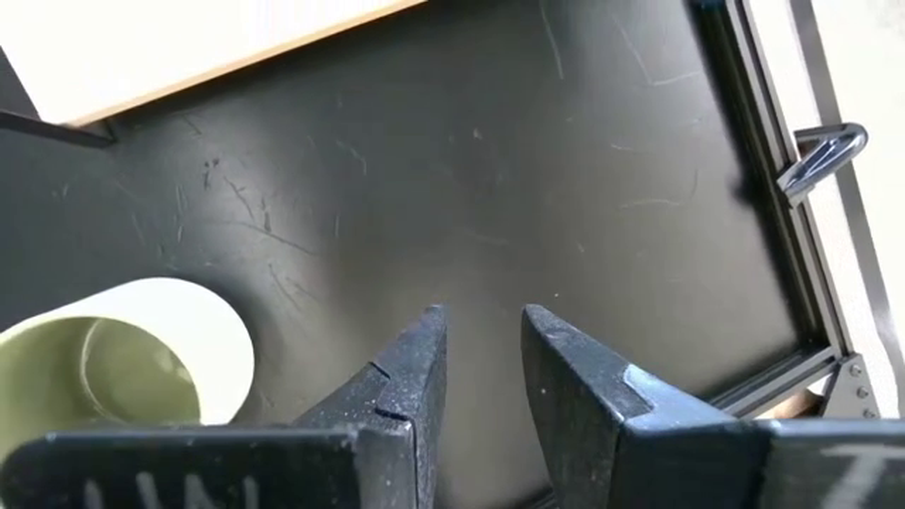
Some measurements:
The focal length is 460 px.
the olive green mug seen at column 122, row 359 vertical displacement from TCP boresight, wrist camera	3.9 in down
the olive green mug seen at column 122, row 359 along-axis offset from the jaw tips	5.4 in
